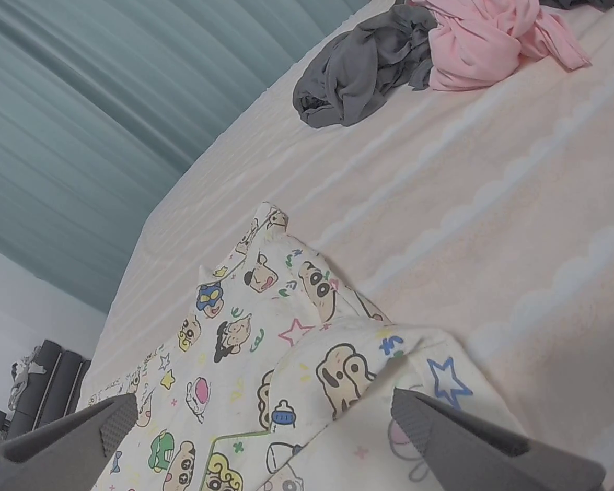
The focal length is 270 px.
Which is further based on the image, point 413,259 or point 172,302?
point 172,302

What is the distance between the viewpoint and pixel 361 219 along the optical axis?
0.243m

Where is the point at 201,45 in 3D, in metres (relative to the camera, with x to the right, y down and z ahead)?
(-0.474, -1.004, 1.098)

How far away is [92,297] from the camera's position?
6.026 ft

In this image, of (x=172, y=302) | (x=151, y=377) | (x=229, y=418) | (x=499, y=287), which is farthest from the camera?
(x=172, y=302)

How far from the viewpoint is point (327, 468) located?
123 millimetres

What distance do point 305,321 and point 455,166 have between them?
0.558 ft

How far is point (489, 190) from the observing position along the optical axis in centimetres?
17.4

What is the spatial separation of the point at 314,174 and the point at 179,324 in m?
0.280

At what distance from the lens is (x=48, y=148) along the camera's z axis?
3.659ft

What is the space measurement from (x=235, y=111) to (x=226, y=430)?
4.866 feet

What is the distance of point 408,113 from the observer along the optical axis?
0.949ft

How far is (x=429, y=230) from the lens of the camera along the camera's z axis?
0.190 meters

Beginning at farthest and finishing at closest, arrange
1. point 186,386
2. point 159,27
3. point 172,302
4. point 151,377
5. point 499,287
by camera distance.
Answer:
point 159,27
point 172,302
point 151,377
point 186,386
point 499,287

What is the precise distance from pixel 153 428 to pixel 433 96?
0.490m

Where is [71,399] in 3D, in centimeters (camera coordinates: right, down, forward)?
(-161.4, 108.1, 125.7)

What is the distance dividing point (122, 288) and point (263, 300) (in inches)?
31.71

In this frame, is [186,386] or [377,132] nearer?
[186,386]

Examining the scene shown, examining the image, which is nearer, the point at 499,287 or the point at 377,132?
the point at 499,287

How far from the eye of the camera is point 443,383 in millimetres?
114

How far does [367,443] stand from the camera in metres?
0.124

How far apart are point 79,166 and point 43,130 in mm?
321

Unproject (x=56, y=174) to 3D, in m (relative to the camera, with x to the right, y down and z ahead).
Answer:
(-1.535, -0.482, 1.221)
